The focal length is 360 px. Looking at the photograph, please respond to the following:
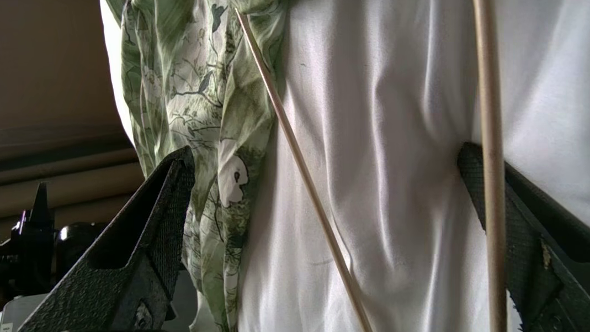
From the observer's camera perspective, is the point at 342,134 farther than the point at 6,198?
No

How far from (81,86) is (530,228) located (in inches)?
64.22

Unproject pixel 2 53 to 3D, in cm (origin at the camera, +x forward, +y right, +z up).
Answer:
(125.3, -101.3, 38.8)

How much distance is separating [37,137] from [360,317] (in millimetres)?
1583

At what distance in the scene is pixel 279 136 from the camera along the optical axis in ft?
0.625

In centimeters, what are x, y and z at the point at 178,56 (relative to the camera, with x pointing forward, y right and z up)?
(27.9, -9.0, 8.5)

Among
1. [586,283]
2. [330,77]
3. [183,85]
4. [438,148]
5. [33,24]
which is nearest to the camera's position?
[586,283]

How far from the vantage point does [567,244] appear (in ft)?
0.231

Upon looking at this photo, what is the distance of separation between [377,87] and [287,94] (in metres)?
0.062

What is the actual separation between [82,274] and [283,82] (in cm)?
12.4

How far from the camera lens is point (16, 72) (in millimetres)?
1288

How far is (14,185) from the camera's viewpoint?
131.0 centimetres

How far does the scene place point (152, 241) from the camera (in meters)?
0.082

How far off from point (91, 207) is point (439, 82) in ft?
5.289

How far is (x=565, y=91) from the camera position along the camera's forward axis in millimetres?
74

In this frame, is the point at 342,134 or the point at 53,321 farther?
the point at 342,134

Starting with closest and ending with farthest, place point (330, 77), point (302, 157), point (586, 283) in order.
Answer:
point (586, 283)
point (330, 77)
point (302, 157)

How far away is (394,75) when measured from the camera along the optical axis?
0.111 m

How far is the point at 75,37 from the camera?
1.346 m

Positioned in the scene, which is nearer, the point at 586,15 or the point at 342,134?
the point at 586,15

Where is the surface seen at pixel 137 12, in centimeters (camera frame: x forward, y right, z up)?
(36.5, -16.0, 15.5)

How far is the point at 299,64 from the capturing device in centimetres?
15.6
